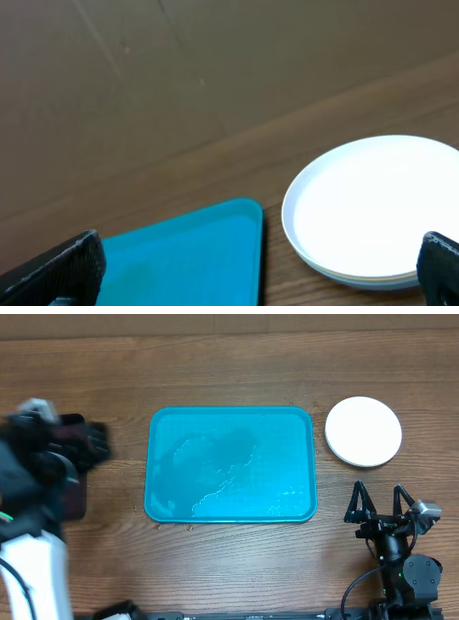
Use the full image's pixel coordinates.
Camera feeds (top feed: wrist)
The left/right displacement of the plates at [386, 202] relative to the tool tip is 12.8 cm to the right.
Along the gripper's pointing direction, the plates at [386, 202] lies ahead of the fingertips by 20.1 cm.
